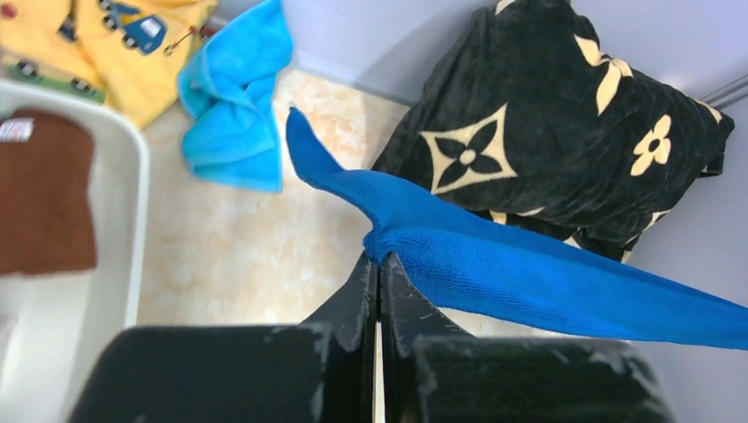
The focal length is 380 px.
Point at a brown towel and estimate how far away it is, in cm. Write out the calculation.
Pixel: (48, 244)
Edges: (48, 113), (48, 272)
Size in pixels = 272 - 113 = 159 px
Actual size ~ 15.4 cm
Depth = focal length * actual size / size in pixels = 380 * 15.4 / 159 = 36.8 cm
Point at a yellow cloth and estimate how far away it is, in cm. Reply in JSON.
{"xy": [133, 46], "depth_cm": 47.5}
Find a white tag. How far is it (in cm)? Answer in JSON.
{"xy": [17, 128], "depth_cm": 34.6}
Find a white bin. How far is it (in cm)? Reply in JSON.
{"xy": [73, 308], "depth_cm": 37.0}
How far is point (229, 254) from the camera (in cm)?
46.4
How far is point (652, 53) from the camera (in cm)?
67.2
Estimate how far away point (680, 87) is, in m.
0.750
